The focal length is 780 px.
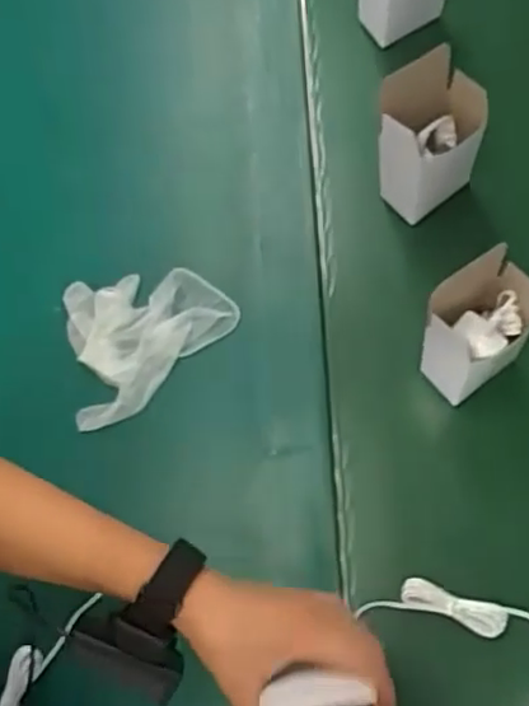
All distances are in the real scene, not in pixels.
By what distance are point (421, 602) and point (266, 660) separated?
17.5 centimetres

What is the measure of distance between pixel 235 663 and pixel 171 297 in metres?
0.344

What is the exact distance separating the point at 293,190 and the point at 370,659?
424 millimetres

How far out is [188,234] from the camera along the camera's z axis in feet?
2.413

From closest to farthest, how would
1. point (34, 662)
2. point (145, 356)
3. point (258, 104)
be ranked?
point (34, 662)
point (145, 356)
point (258, 104)

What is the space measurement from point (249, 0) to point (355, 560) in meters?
0.574

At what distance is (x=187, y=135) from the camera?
76.6 cm

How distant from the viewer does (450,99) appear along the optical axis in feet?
2.115

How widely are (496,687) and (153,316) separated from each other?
403 millimetres

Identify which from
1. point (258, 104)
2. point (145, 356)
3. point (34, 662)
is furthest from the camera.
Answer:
point (258, 104)

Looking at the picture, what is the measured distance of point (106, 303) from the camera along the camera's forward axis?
69.9cm

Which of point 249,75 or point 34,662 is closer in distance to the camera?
point 34,662

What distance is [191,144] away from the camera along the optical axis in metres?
0.762

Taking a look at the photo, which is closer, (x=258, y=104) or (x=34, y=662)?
(x=34, y=662)

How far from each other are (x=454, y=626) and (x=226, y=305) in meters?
0.321

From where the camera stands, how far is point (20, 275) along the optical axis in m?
0.773

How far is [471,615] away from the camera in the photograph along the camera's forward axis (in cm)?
57.0

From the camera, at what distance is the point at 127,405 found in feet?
2.199

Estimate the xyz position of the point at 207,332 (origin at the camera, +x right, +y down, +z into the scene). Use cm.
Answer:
(-5.0, -1.6, 68.3)

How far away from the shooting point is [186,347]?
0.679 meters

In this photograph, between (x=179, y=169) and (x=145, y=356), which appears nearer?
(x=145, y=356)

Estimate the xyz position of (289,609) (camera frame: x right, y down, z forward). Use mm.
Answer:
(14, 153, 455)

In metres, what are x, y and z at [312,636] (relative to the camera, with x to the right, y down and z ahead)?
(0.027, 0.166, 0.446)
